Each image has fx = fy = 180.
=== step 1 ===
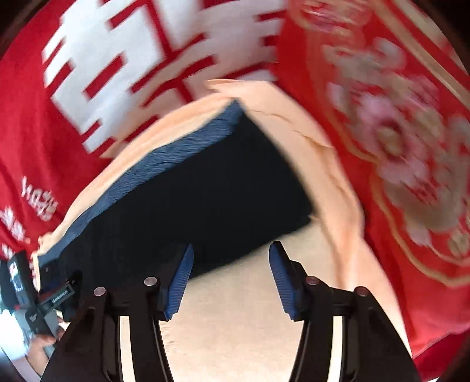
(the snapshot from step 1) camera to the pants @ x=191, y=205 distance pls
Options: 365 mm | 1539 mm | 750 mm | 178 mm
178 mm

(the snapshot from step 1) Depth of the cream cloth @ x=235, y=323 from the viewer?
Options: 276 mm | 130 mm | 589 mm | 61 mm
130 mm

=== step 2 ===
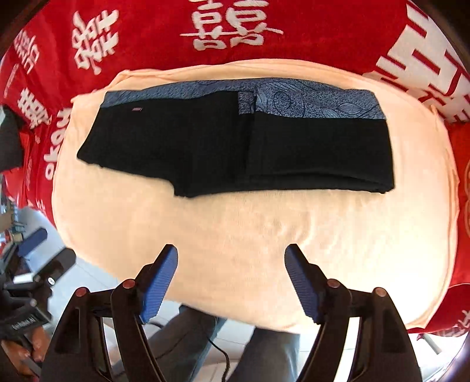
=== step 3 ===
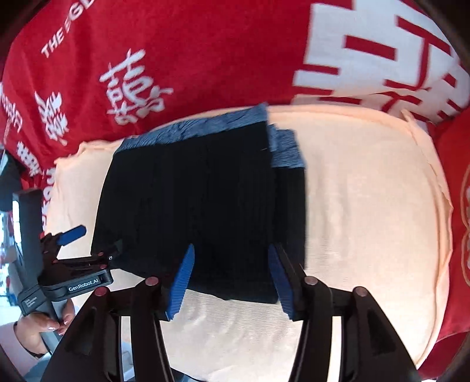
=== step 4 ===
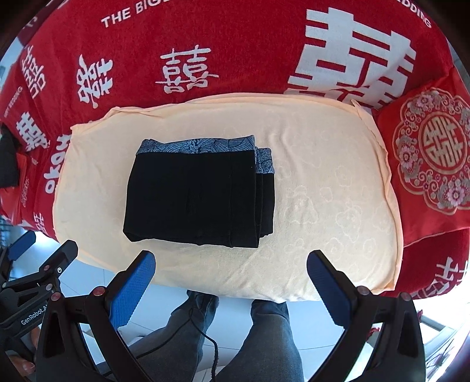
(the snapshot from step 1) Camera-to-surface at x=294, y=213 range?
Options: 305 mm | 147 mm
147 mm

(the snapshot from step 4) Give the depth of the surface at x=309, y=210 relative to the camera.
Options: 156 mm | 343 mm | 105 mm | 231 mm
343 mm

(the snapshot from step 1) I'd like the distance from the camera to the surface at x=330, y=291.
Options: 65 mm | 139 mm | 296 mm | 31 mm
65 mm

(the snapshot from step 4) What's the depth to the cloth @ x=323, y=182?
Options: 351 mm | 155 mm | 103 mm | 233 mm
351 mm

